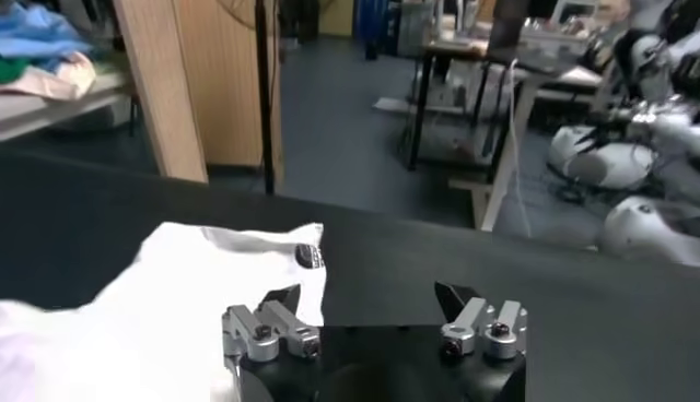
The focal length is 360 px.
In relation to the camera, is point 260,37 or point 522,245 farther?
point 260,37

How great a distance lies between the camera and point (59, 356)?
0.795ft

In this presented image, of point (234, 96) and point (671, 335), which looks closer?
point (671, 335)

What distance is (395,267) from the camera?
0.34m

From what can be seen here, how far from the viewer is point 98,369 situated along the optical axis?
0.24 m

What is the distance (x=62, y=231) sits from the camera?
14.09 inches

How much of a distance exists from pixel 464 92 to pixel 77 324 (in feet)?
11.63

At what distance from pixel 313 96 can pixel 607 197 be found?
8.336ft

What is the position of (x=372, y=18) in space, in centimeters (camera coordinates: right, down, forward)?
(32.0, -297.1, 563.8)

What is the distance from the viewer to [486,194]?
202.1cm

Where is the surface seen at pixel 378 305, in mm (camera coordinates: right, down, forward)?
(22, 82, 301)

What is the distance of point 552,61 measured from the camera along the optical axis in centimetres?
128.4

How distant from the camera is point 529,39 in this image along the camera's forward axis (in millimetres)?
2553

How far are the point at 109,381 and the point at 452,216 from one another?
1.78m

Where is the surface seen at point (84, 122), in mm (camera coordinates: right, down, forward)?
(-1764, -554, 2353)

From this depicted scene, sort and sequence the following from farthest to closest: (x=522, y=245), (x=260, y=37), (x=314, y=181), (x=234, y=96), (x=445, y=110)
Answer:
(x=445, y=110) → (x=314, y=181) → (x=234, y=96) → (x=260, y=37) → (x=522, y=245)

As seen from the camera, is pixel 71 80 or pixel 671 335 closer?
pixel 671 335

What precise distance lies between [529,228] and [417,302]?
1752 millimetres

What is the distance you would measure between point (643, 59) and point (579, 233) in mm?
948

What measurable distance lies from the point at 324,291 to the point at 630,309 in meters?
0.27

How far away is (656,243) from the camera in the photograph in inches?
53.58

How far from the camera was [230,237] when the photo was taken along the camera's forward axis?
13.65 inches

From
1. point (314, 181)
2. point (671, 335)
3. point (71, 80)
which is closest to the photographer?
point (671, 335)
